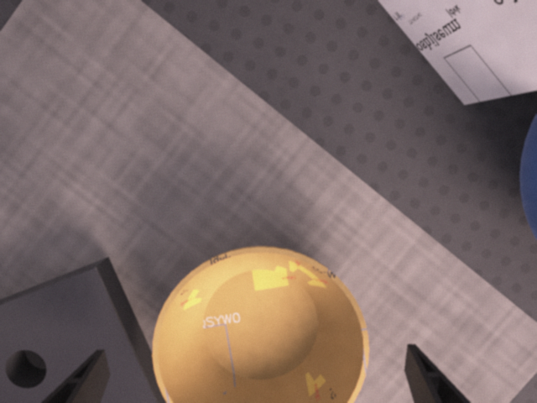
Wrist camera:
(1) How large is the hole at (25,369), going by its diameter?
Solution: ~1.6 centimetres
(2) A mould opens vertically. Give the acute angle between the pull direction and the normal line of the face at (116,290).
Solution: ~90°
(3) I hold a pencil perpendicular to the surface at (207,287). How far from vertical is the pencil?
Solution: ~50°
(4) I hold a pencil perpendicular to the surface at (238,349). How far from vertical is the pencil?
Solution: ~0°
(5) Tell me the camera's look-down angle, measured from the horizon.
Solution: ~83°
